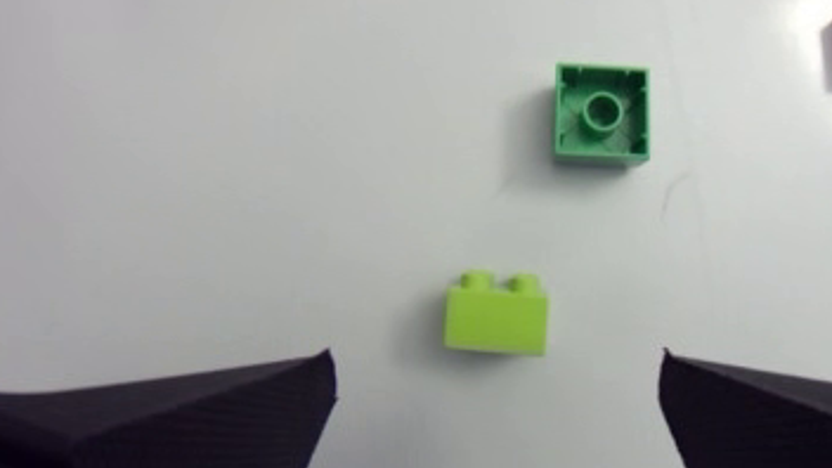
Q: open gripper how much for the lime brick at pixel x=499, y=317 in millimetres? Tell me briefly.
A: I'd say 21 mm.
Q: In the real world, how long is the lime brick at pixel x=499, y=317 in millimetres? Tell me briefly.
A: Looks like 31 mm.
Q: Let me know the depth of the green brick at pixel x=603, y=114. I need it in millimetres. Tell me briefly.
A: About 181 mm.
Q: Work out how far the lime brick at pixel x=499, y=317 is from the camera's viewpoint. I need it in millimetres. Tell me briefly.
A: That's 162 mm.
